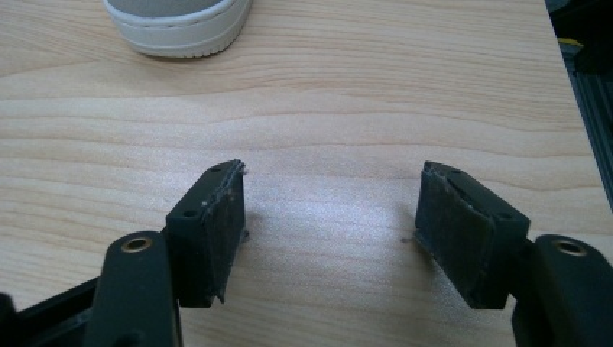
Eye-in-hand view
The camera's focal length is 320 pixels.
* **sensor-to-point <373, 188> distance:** 11 cm
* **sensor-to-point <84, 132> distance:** 13 cm
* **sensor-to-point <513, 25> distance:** 16 cm
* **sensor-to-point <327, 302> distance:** 10 cm
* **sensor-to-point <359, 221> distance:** 11 cm
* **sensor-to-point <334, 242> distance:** 11 cm
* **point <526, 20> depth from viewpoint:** 16 cm
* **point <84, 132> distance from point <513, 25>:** 21 cm
